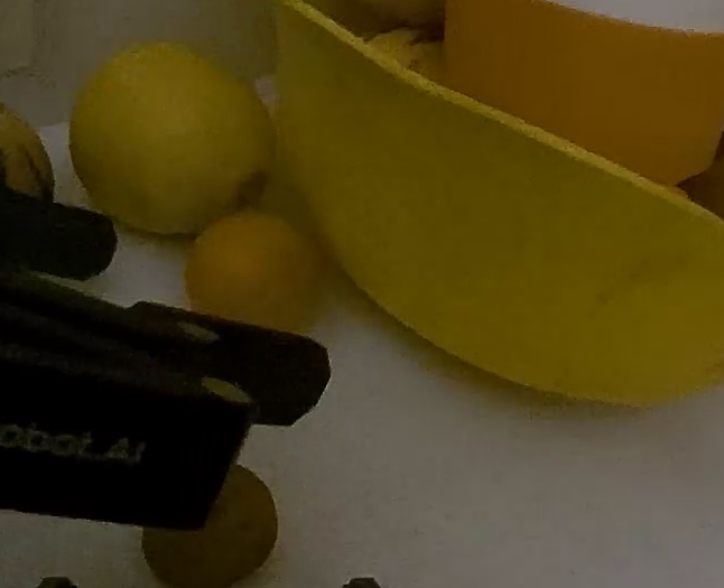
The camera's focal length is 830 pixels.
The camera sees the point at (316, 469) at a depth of 201 mm.
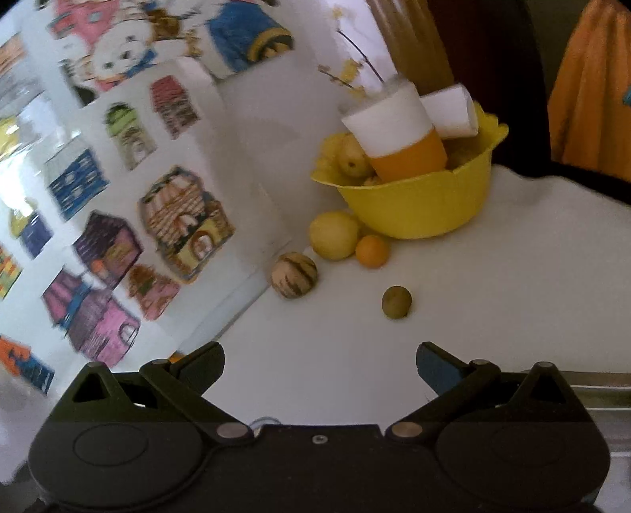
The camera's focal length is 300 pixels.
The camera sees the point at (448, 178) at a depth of 220 mm.
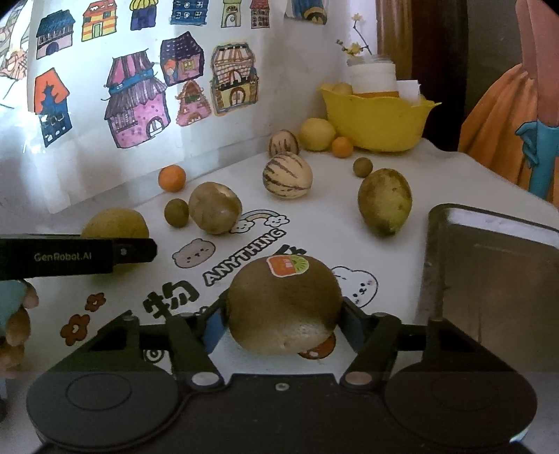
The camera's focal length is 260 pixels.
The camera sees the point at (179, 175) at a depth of 297 mm.
